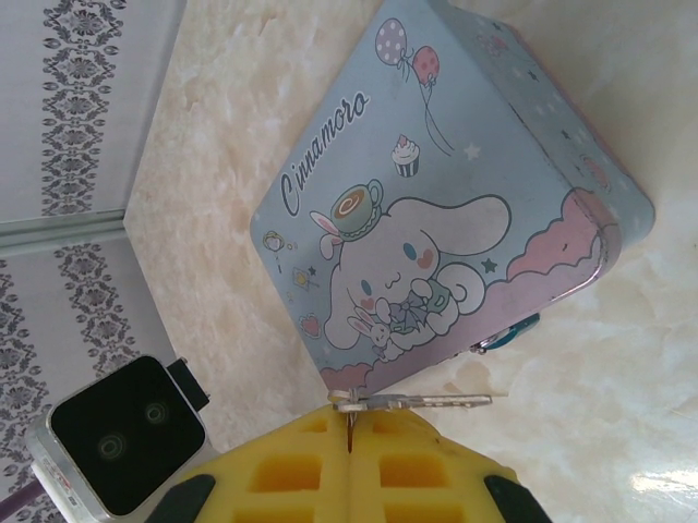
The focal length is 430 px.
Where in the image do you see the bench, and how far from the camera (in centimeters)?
[611,436], 21.2 centimeters

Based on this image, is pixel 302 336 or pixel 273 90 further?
pixel 273 90

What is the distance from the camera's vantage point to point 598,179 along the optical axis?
0.155 meters

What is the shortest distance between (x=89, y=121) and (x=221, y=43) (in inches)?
10.94

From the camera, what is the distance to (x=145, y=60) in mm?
505

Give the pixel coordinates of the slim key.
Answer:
(431,402)

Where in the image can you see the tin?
(436,218)

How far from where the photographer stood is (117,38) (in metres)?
0.466

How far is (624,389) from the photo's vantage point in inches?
7.99

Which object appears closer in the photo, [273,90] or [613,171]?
[613,171]

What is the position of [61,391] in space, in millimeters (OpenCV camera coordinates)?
(-427, 186, 630)

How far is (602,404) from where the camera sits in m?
0.212

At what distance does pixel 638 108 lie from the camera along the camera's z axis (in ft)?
0.574

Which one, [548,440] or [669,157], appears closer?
[669,157]

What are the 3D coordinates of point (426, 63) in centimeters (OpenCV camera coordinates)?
(2.8, -7.4, 15.6)

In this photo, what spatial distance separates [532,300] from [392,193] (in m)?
0.071

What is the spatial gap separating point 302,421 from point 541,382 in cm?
19.3

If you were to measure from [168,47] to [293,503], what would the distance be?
21.90 inches

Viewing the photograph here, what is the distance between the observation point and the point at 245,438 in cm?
54.8

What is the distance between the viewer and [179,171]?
0.514 meters
